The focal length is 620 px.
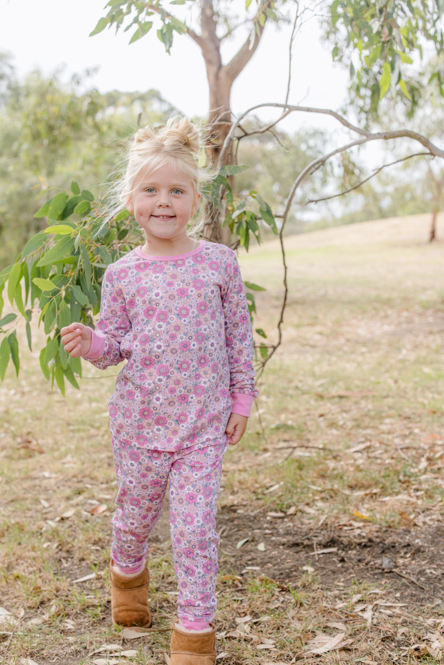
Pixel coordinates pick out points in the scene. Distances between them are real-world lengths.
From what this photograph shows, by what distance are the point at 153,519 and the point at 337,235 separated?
86.8ft

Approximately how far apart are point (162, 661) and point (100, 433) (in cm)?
264

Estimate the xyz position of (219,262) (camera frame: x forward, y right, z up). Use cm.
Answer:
(213, -1, 24)

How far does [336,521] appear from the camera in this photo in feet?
10.2

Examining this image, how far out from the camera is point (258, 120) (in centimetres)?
329

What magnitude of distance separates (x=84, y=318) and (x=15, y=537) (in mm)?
1189

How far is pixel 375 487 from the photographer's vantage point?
3484mm

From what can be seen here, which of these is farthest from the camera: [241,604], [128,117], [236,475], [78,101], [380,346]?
[128,117]

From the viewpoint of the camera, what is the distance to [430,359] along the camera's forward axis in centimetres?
668

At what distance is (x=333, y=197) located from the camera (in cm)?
289

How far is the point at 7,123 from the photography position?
674 inches

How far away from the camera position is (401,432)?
4391mm

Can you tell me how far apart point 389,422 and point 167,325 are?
3049 millimetres

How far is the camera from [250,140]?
1016 inches

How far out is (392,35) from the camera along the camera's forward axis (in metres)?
2.74

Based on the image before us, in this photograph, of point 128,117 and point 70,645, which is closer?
point 70,645

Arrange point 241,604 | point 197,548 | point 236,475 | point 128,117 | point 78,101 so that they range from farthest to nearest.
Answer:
point 128,117 → point 78,101 → point 236,475 → point 241,604 → point 197,548

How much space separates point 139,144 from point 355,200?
37.5 metres

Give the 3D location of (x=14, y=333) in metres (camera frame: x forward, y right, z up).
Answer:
(2.59, -0.87, -0.01)

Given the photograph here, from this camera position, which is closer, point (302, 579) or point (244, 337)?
point (244, 337)

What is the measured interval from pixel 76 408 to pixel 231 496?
7.38 ft

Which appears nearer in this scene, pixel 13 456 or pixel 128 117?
pixel 13 456

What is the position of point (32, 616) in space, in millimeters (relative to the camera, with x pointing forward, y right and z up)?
(2420, -738, -1107)
